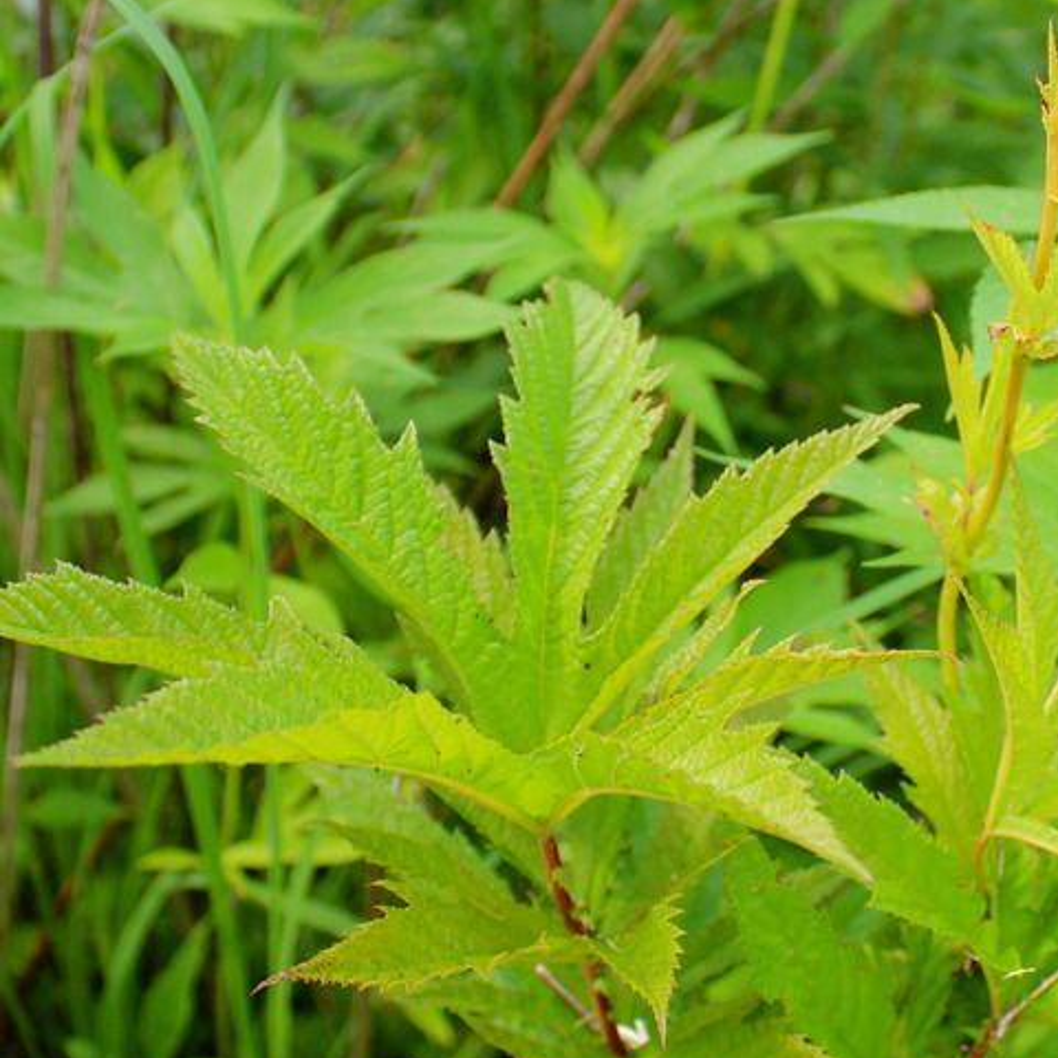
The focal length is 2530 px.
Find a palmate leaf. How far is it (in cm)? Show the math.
Position in the image: (316, 737)
Endpoints: (27, 757), (569, 783)
Size in pixels = √((569 - 27)² + (783 - 757)²) = 543 px
Real size ≈ 12.2 cm
Distance = focal length · real size / size in pixels = 2530 · 12.2 / 543 = 56.8 cm
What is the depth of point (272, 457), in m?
0.616
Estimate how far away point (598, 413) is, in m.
0.645
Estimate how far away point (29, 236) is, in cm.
85.3
